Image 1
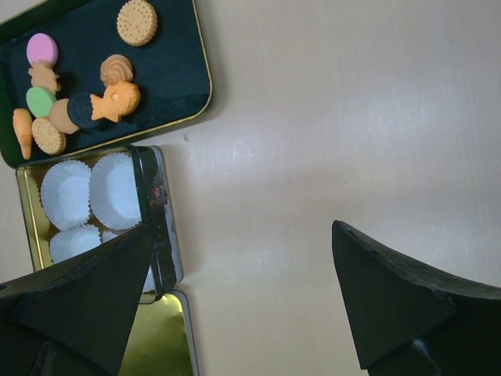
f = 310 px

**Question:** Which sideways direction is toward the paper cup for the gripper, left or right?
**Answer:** Left

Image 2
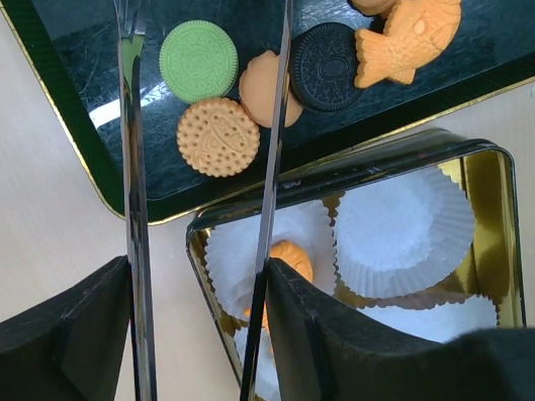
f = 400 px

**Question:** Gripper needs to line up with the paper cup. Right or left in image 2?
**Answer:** Right

